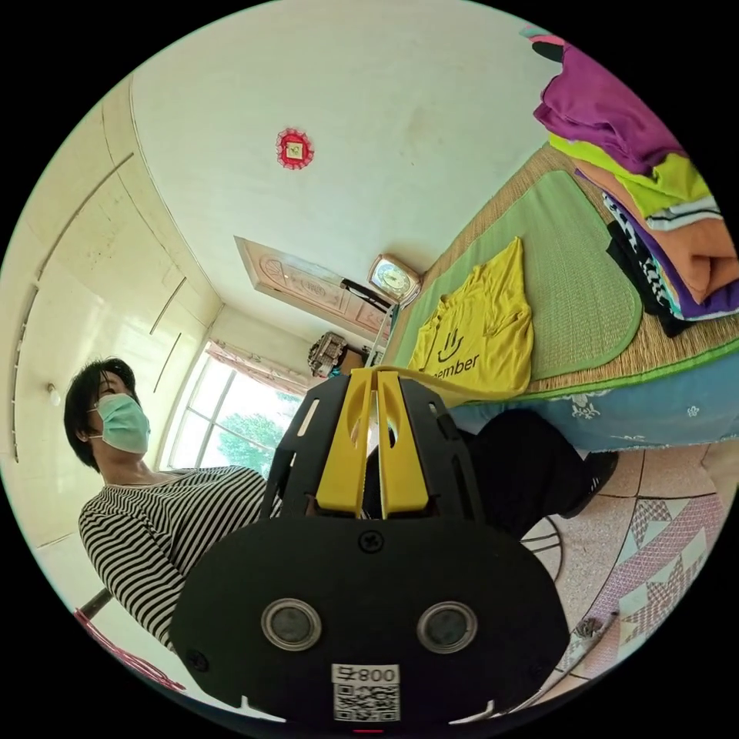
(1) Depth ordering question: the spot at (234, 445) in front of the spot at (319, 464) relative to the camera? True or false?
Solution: false
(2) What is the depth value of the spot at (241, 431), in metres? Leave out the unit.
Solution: 3.35
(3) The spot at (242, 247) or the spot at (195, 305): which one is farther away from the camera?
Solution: spot at (195, 305)
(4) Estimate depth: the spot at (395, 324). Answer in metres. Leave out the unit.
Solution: 1.76
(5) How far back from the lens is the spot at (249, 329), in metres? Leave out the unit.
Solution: 3.34
